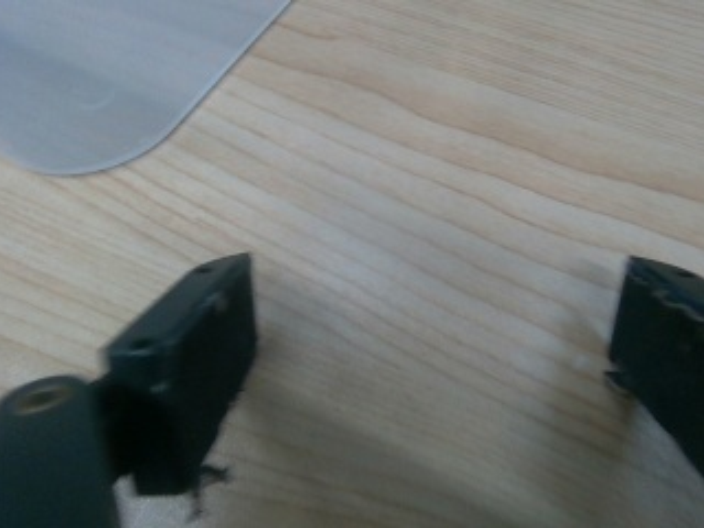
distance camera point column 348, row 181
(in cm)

approx. 12.3 centimeters

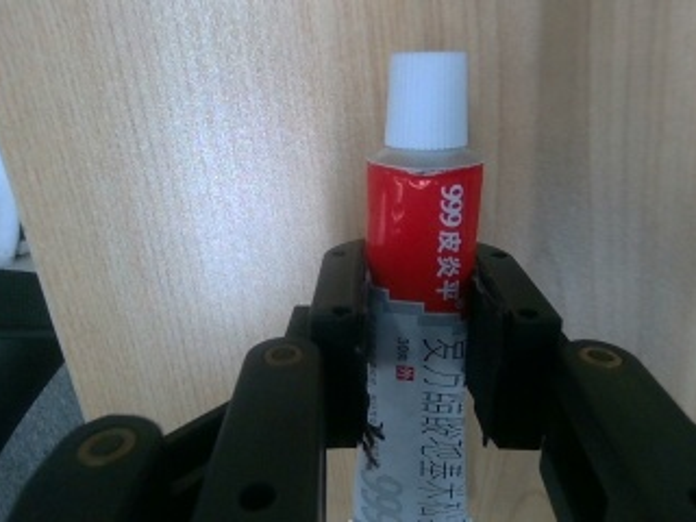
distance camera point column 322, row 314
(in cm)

approx. 7.6 centimeters

